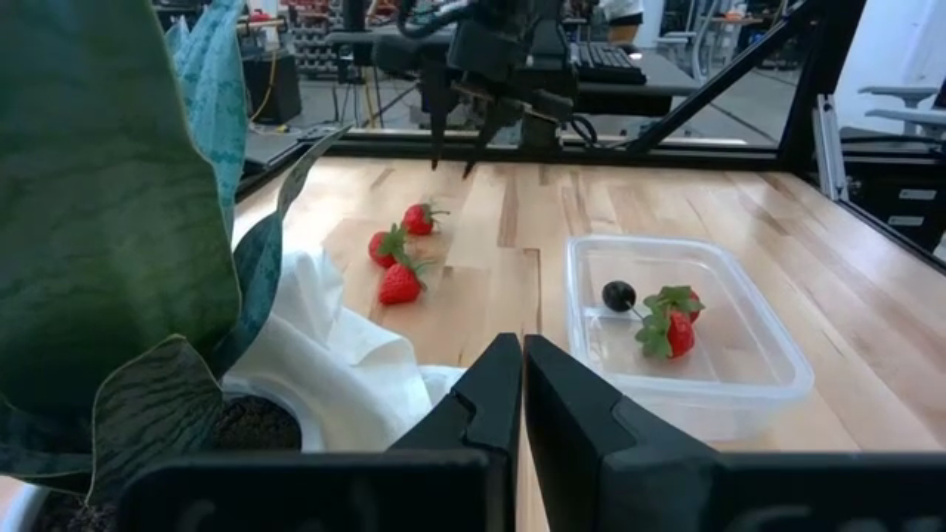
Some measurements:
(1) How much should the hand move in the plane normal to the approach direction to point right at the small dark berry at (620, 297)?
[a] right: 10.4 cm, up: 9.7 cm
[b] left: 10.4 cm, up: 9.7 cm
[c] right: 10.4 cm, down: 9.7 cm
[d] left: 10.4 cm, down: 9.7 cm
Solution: c
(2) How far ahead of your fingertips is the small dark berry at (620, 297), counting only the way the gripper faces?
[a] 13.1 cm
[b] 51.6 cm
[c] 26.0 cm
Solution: c
